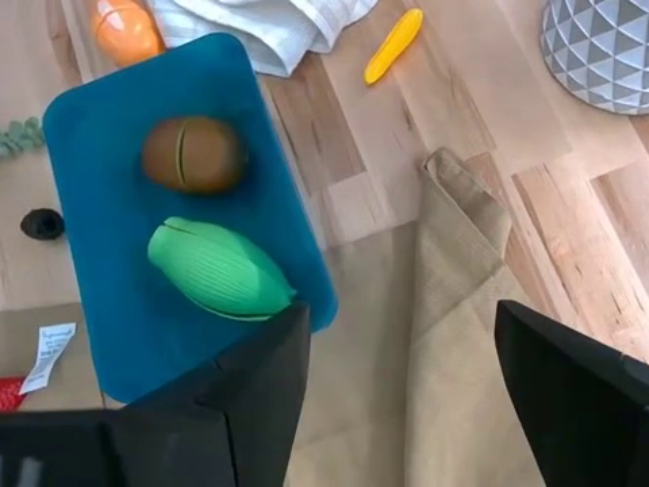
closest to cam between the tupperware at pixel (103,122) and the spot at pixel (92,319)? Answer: I'd say the spot at pixel (92,319).
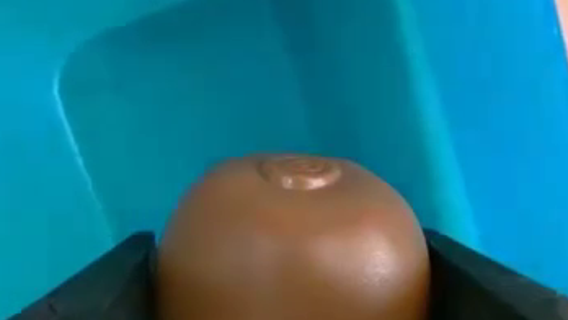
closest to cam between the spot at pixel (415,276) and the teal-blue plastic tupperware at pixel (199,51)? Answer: I'd say the spot at pixel (415,276).
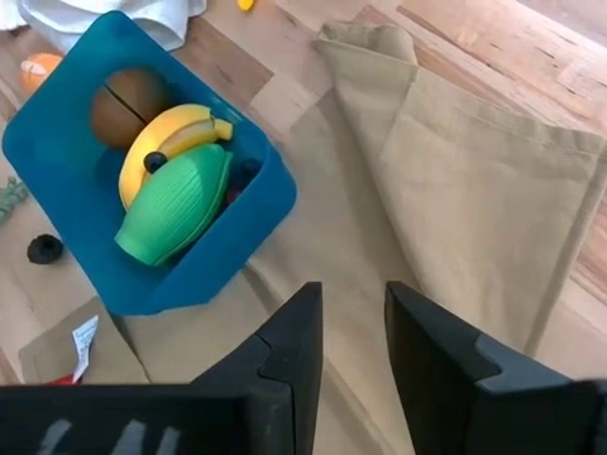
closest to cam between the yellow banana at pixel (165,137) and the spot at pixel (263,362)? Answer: I'd say the spot at pixel (263,362).
